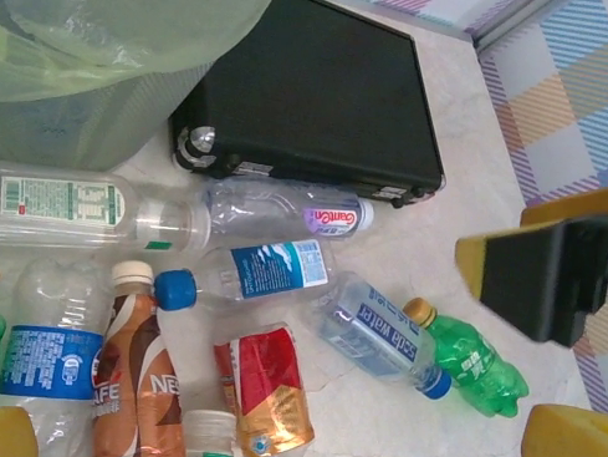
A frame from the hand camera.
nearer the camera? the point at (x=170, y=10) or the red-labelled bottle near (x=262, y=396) The point at (x=170, y=10)
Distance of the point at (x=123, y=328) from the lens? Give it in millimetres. 330 mm
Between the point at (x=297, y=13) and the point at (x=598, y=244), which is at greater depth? The point at (x=297, y=13)
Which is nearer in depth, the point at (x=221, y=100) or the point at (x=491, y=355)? The point at (x=221, y=100)
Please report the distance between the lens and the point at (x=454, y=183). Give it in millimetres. 674 mm
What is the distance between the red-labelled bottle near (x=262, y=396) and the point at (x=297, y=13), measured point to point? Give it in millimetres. 372 mm
